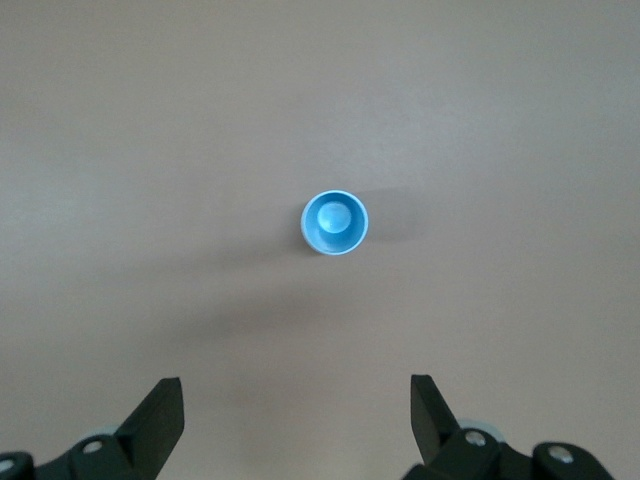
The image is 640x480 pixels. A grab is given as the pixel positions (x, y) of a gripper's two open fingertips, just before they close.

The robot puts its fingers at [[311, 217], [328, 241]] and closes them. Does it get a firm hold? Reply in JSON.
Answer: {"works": false, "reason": "too_narrow"}

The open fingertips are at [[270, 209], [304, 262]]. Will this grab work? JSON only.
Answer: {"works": false, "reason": "misses"}

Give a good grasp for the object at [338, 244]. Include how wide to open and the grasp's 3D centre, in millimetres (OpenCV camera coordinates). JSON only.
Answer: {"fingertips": [[334, 188], [339, 255]], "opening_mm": 90, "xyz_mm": [19, -25, 515]}

